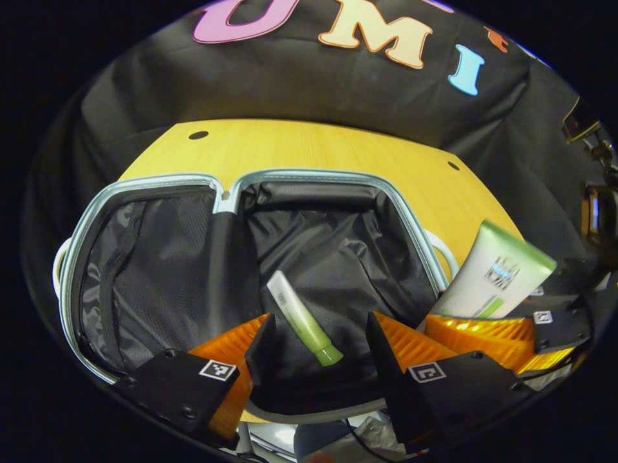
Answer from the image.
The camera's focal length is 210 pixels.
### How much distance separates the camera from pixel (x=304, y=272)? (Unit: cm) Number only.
24.5

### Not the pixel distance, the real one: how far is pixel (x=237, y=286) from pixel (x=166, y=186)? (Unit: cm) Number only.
19.7

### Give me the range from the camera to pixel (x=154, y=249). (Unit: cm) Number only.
19.9

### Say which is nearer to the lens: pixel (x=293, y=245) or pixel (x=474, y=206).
pixel (x=293, y=245)

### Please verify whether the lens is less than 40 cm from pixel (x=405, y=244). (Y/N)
Y

